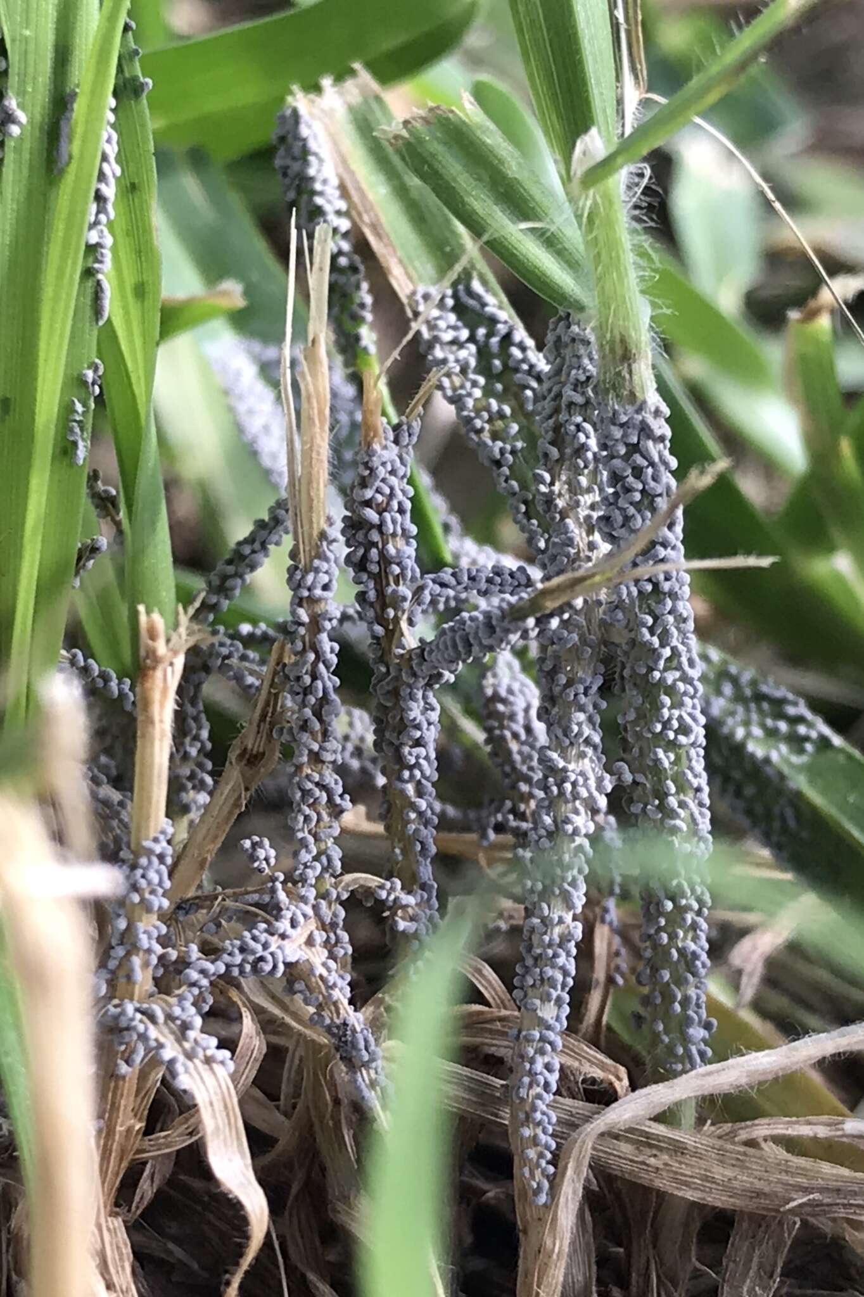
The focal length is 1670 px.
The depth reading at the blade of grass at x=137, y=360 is 2.5 inches.
